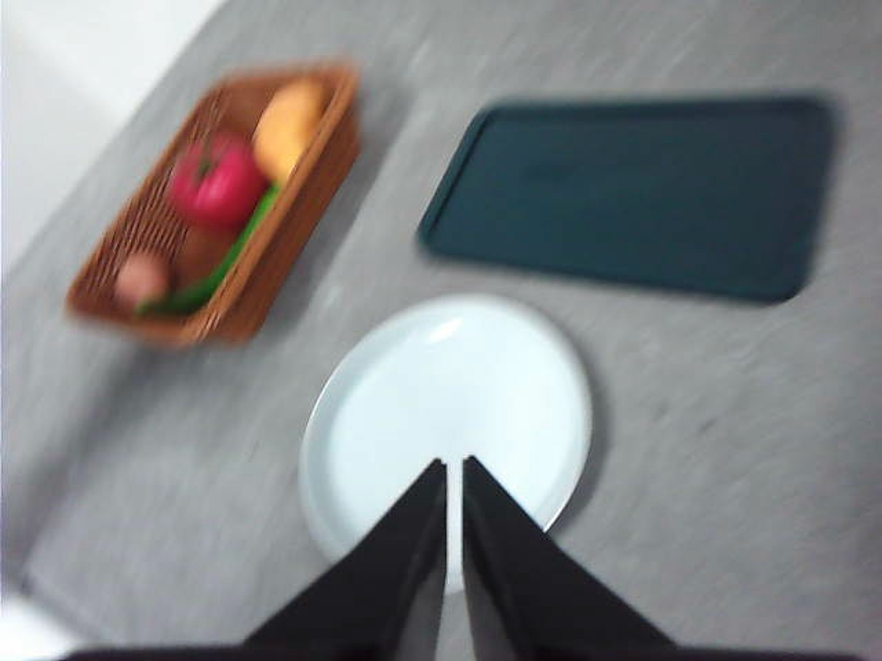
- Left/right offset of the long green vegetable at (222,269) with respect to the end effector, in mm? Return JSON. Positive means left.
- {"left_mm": 185}
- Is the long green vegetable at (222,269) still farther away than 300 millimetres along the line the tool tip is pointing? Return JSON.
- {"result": true}
